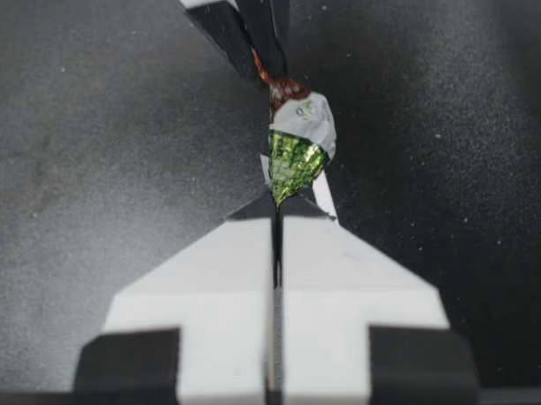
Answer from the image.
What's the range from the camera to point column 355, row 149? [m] 0.345
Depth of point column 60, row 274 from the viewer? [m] 0.377
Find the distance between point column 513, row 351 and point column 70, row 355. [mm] 264
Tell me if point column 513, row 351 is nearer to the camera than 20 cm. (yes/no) No.
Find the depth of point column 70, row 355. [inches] 14.1
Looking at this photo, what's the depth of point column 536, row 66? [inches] 13.0
